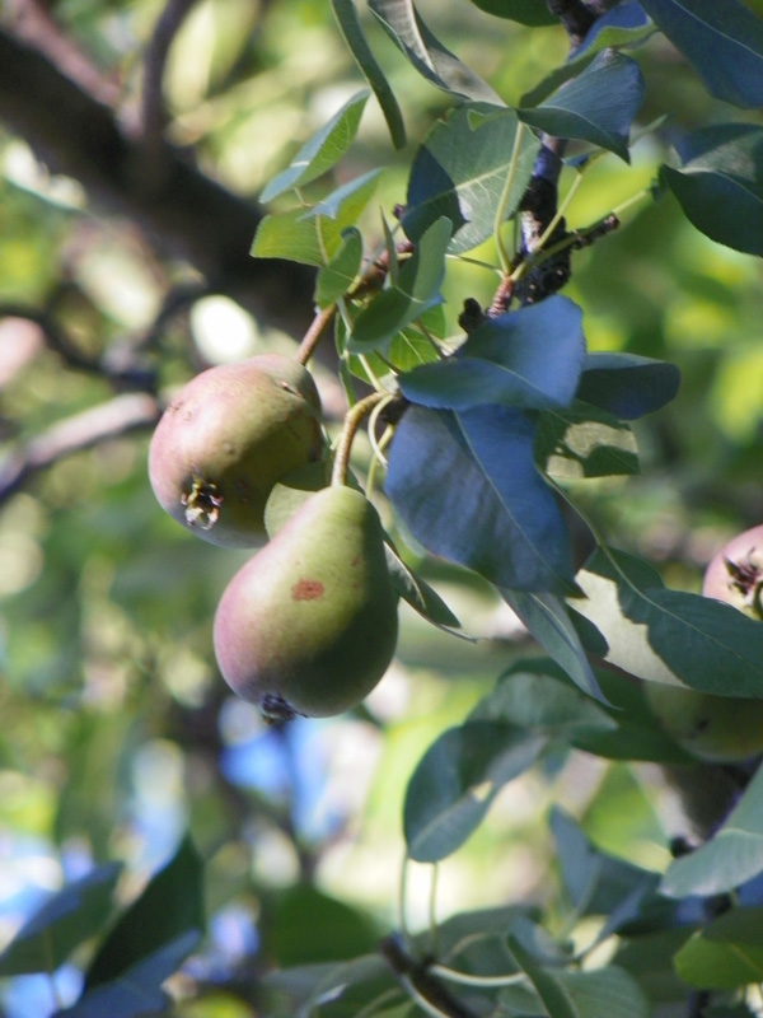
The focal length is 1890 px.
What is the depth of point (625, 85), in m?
0.59
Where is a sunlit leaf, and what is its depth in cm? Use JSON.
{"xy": [468, 173], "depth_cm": 62.2}
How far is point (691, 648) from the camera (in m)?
0.60
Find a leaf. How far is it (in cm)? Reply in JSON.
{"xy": [478, 495], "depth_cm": 56.4}
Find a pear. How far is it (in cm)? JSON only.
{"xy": [310, 611], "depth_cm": 56.7}
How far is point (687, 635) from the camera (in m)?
0.60
